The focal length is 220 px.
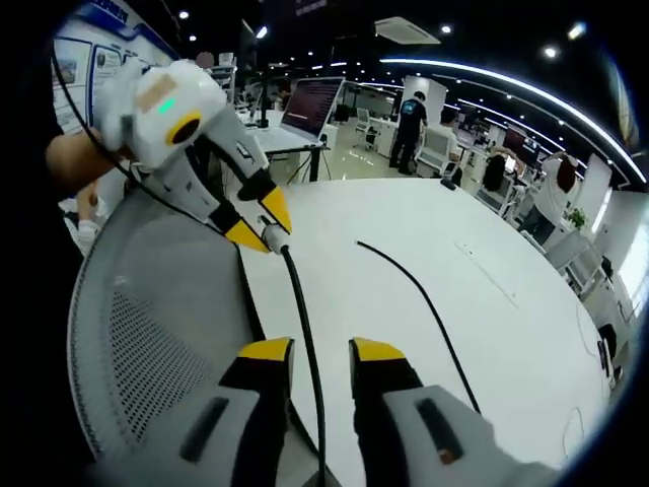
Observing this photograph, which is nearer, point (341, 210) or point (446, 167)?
point (341, 210)

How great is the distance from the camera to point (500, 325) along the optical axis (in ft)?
1.114

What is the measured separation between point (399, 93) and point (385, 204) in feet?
21.416

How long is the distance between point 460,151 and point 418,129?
1.086 metres

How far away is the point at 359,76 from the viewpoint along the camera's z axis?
507.2 centimetres

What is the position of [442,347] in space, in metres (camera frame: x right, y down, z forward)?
(0.210, 0.181, 0.306)

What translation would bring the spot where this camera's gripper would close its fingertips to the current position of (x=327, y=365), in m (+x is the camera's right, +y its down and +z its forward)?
(0.000, 0.112, 0.149)

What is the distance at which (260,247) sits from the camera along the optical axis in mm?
196

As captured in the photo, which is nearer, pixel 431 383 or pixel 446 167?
pixel 431 383

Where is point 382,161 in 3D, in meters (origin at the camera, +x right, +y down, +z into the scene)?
(1.212, -1.725, 4.059)

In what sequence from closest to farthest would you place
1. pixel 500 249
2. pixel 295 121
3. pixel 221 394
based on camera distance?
1. pixel 221 394
2. pixel 500 249
3. pixel 295 121

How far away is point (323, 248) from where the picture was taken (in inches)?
18.86

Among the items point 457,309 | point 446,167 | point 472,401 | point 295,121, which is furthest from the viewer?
point 446,167

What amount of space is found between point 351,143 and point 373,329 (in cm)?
530.0

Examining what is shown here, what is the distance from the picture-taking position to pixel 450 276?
0.451 m

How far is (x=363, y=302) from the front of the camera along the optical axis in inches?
14.66

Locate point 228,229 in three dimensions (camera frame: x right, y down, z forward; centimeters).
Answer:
(-8.3, -1.4, 17.4)

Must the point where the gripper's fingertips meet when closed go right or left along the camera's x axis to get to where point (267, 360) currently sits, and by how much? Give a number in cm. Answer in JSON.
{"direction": "left", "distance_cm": 2.9}

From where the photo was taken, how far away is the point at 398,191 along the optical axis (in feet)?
2.644

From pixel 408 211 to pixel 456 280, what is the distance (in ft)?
1.018

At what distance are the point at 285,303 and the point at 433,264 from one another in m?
0.365

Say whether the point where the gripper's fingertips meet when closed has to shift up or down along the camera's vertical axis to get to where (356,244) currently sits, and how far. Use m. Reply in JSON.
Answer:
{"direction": "up", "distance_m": 0.065}

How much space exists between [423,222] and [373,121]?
191.83 inches

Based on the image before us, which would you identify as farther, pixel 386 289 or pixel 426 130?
pixel 426 130

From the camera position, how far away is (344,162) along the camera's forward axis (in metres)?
3.621

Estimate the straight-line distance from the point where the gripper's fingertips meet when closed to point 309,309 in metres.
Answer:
0.229

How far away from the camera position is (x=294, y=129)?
0.741 metres
